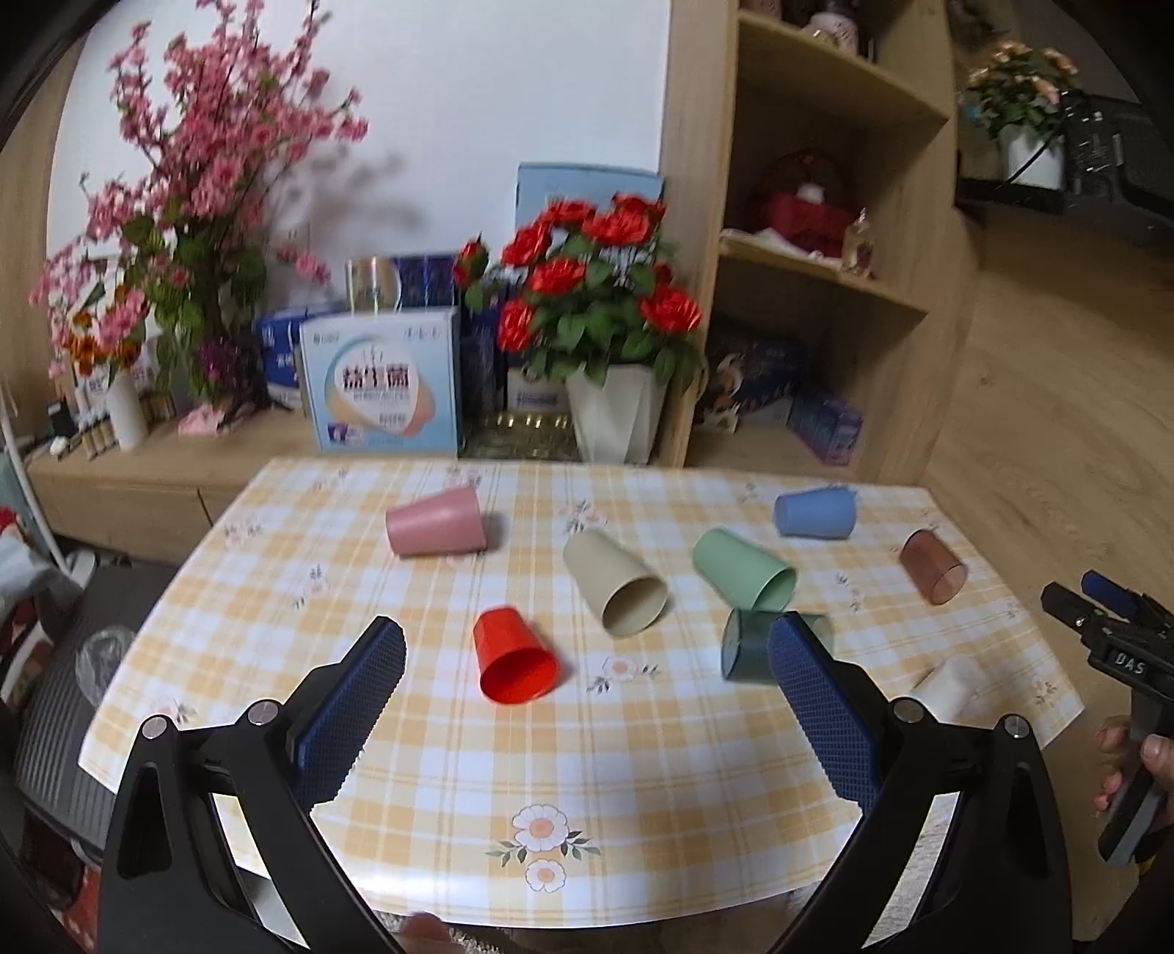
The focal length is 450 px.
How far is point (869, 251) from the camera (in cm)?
58.1
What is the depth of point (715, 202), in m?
0.485
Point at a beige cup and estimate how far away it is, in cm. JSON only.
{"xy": [609, 588], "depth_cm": 38.6}
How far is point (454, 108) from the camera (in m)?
0.653
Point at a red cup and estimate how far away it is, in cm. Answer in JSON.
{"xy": [519, 671], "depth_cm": 36.2}
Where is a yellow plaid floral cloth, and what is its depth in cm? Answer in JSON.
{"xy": [654, 789], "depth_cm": 28.2}
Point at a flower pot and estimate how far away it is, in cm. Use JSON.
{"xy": [617, 419], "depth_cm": 66.5}
